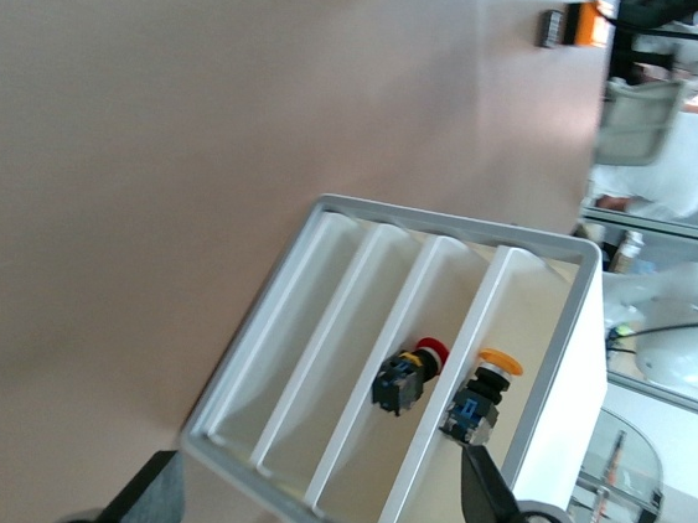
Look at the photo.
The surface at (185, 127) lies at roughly 38.3 cm from the camera.
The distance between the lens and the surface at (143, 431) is 41.9 cm.
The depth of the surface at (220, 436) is 44.9 cm.
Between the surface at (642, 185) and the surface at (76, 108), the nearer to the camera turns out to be the surface at (76, 108).
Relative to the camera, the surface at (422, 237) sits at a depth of 46.1 cm.
